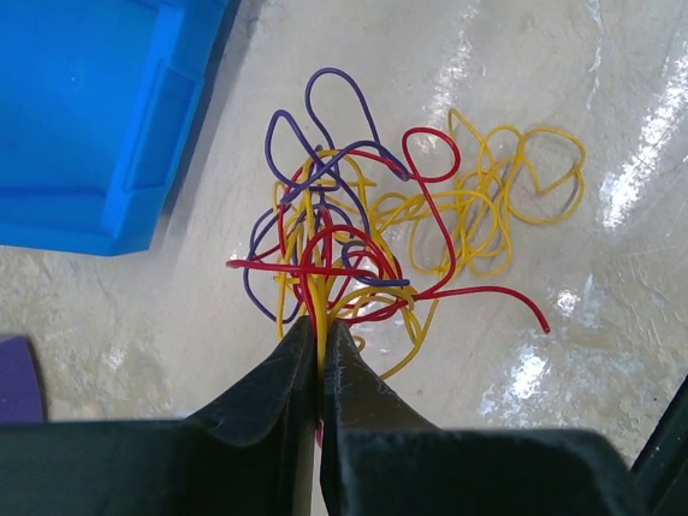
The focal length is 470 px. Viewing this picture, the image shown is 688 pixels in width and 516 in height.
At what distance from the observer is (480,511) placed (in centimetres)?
3.0

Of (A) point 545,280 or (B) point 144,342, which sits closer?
(A) point 545,280

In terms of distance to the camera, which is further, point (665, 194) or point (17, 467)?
point (665, 194)

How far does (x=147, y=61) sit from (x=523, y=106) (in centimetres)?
19.7

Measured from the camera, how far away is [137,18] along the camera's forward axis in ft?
0.98

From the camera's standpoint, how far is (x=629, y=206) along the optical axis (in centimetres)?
23.2

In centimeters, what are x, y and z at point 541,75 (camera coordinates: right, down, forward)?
(10.1, -9.4, 23.6)

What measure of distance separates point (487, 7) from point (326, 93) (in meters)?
0.10

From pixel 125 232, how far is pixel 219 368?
111 millimetres

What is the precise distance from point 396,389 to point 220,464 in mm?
253

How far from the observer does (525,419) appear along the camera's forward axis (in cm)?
26.2

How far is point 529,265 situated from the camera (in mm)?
250

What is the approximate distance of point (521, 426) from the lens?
0.26m

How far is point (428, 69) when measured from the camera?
0.827ft

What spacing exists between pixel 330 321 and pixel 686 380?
0.21m

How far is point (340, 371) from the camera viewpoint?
0.323ft

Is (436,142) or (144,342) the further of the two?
(144,342)

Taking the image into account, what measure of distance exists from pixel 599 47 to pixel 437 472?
25.7 cm

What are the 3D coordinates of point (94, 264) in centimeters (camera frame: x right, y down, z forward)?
(-18.2, 0.4, 34.1)

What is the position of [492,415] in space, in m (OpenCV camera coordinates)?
(0.085, 0.090, 0.267)

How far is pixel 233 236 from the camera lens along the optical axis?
30.3 cm

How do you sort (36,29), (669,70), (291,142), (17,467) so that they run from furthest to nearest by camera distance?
(36,29), (291,142), (669,70), (17,467)

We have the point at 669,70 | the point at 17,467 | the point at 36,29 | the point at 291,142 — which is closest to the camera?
the point at 17,467
